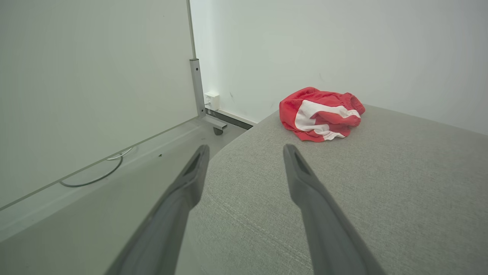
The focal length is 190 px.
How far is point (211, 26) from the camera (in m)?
0.922
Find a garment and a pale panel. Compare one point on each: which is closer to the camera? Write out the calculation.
Garment: pixel (320, 114), depth ≈ 32.6 cm
Pale panel: pixel (84, 84), depth ≈ 61.0 cm
Compare the depths: 32.6 < 61.0
Answer: garment
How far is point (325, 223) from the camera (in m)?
0.068
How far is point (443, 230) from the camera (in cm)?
20.2
